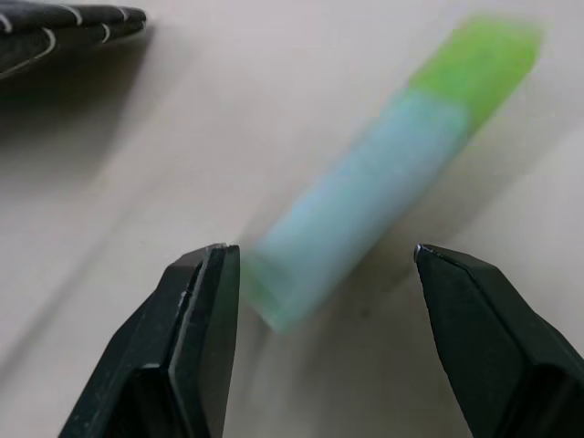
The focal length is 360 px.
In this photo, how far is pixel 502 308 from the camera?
6.5cm

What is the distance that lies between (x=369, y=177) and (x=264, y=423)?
0.066 m

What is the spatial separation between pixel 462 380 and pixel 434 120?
0.202 ft

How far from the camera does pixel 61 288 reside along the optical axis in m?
0.107

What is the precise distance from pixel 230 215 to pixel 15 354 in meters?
0.072

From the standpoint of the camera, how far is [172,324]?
0.199 feet

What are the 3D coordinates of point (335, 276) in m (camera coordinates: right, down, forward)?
(0.012, 0.015, 0.092)

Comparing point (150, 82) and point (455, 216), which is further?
point (150, 82)

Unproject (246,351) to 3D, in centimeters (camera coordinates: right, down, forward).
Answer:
(-1.1, 3.5, 9.6)

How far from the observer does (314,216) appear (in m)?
0.091

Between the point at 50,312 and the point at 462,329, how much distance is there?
0.110 m

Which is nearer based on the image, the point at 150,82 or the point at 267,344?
the point at 267,344

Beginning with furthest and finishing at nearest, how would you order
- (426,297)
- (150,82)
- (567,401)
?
(150,82)
(426,297)
(567,401)

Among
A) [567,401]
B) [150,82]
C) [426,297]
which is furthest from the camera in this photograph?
[150,82]

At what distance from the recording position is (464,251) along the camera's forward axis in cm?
9.8

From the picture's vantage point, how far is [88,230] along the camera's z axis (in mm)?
114

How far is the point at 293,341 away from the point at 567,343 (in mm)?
59

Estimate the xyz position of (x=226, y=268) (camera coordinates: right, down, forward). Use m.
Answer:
(-0.013, 0.011, 0.079)

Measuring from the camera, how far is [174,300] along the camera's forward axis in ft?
0.214

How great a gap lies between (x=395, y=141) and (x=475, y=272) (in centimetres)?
3.8

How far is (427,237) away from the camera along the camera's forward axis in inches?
3.96

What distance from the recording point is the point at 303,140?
114mm

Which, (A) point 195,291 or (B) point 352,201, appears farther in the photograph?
(B) point 352,201
